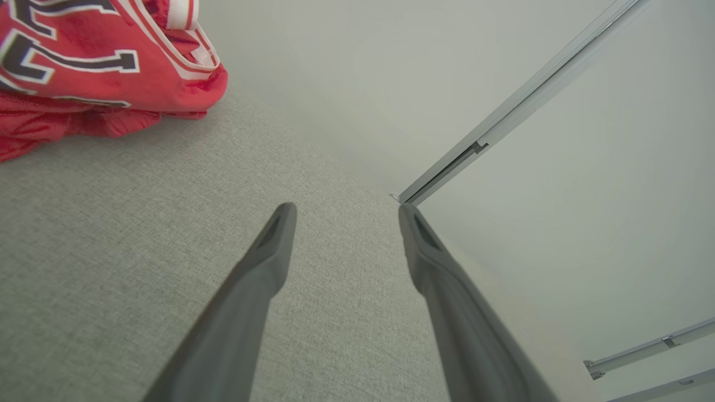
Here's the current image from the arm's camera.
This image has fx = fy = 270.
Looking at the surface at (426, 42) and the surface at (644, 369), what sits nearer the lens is the surface at (426, 42).
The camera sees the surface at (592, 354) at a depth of 1062 millimeters.
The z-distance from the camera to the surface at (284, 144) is 357 millimeters.
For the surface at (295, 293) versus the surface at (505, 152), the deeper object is the surface at (505, 152).
